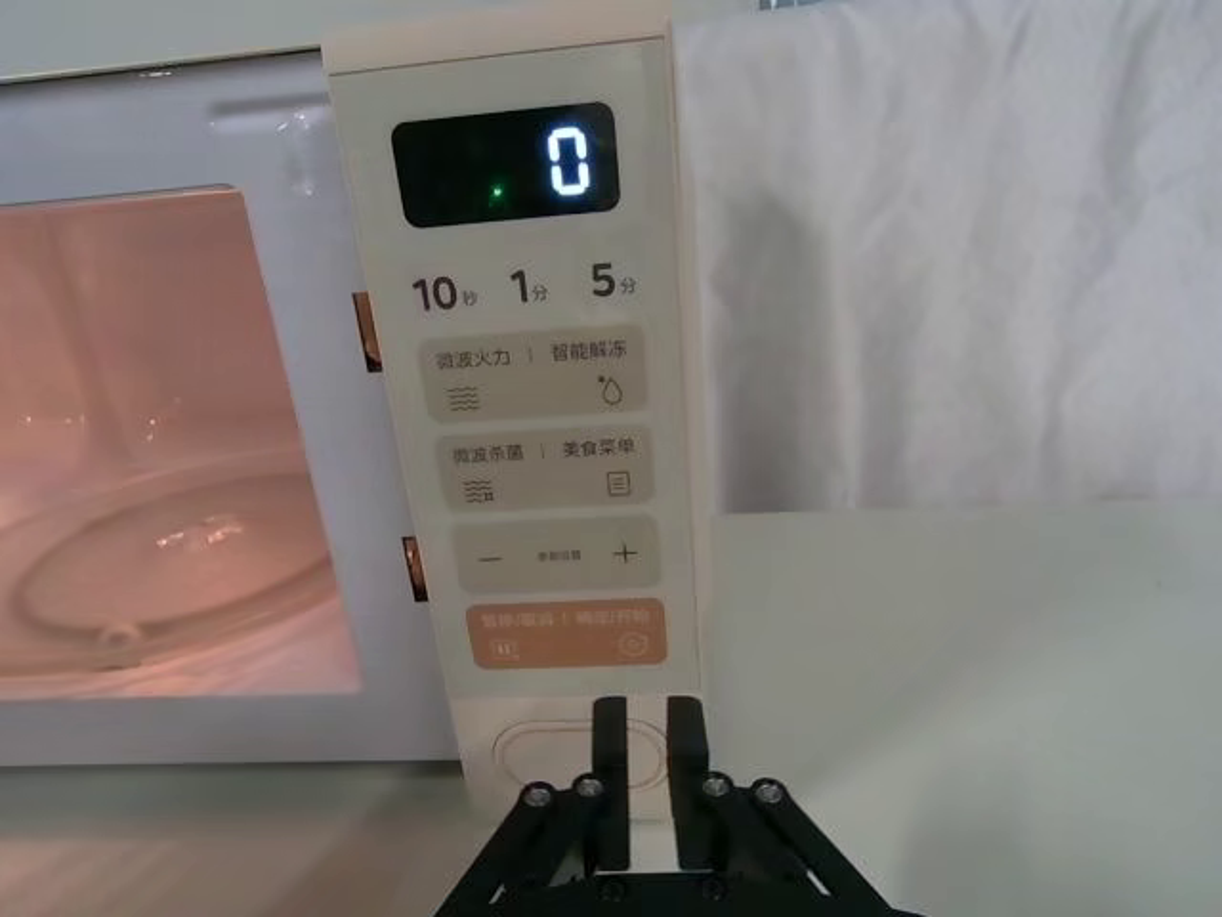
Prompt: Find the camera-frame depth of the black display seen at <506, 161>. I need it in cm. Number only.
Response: 17.6

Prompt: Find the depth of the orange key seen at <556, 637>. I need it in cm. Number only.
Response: 22.4

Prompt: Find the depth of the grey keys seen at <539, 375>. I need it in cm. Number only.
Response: 19.5

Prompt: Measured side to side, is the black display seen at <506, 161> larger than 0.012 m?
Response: yes

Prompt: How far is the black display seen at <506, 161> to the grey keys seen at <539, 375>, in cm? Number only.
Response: 5.2

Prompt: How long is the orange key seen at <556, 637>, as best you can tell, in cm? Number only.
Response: 5.9

